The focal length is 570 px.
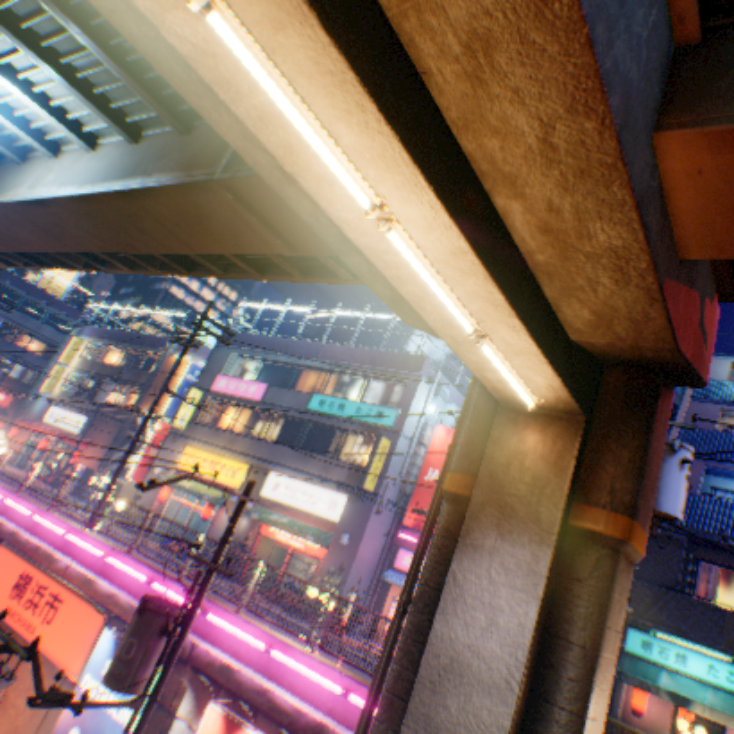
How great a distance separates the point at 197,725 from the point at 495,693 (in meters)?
8.44

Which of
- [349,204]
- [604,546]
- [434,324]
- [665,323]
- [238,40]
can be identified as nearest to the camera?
[238,40]

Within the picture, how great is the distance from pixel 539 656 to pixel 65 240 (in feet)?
48.5

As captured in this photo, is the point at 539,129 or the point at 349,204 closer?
the point at 539,129

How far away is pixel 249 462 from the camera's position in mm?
32526

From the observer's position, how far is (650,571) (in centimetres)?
1842

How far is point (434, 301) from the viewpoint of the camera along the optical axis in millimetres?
7075

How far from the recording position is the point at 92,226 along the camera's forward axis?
45.7 feet

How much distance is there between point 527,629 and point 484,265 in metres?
5.31

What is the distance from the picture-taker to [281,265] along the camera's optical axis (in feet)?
51.3

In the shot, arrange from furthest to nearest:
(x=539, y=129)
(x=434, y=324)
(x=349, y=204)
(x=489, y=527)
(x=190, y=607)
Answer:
(x=190, y=607)
(x=489, y=527)
(x=434, y=324)
(x=349, y=204)
(x=539, y=129)

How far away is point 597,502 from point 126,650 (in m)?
9.47

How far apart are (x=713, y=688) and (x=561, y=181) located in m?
18.6

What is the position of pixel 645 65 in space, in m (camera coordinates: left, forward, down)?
(-2.53, 4.75, -2.74)

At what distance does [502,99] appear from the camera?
4.47m

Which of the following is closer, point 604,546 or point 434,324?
point 434,324

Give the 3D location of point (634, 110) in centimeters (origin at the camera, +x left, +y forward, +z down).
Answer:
(-235, 463, -225)

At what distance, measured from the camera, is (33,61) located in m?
11.4

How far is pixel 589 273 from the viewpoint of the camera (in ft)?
20.5

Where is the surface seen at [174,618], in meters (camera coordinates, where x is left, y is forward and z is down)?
(3.79, 12.54, 5.02)

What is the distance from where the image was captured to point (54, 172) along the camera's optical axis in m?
13.9

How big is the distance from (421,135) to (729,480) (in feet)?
71.3

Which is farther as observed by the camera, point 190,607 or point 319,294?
point 319,294
